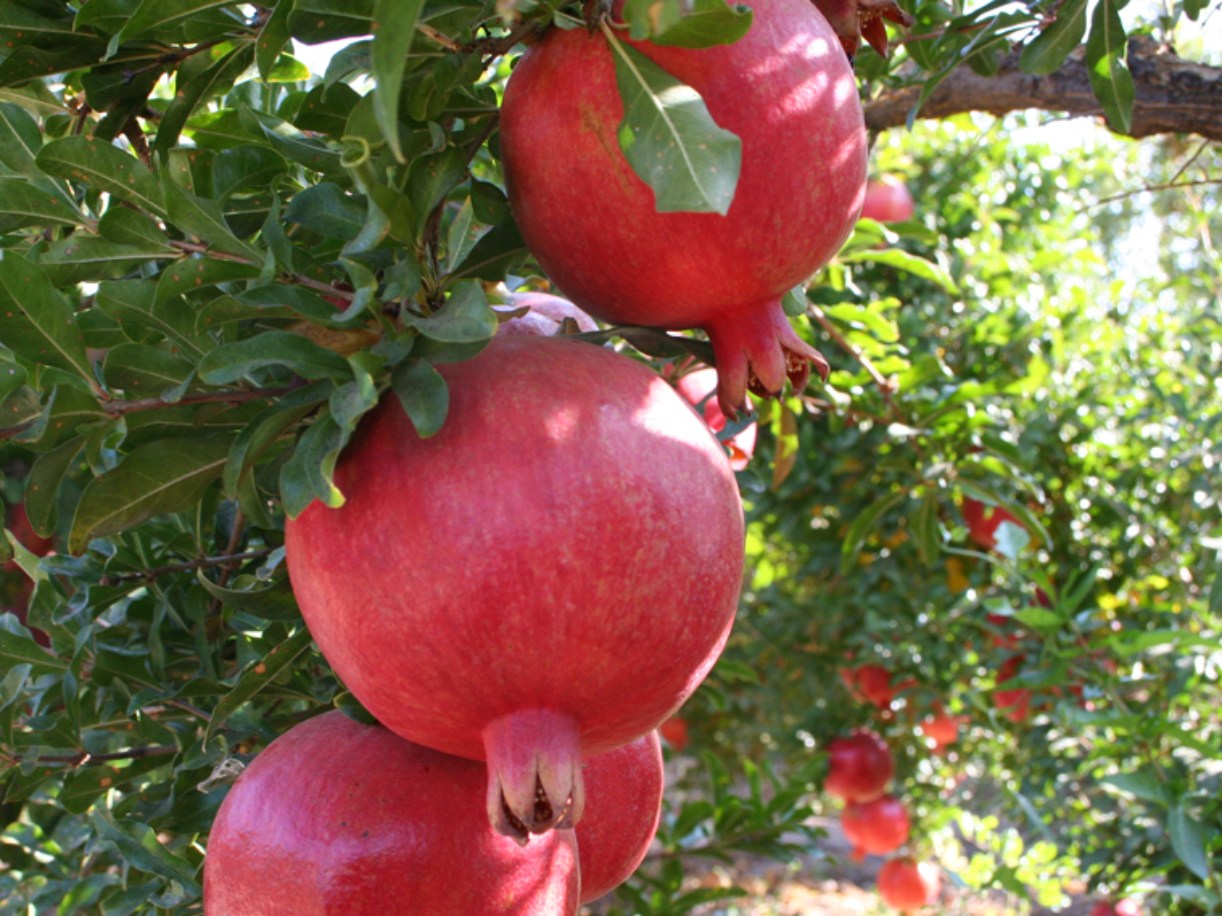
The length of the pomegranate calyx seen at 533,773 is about 2.8 cm.
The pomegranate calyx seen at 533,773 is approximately 1.9 cm in width.
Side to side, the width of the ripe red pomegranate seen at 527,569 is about 9.3 cm.
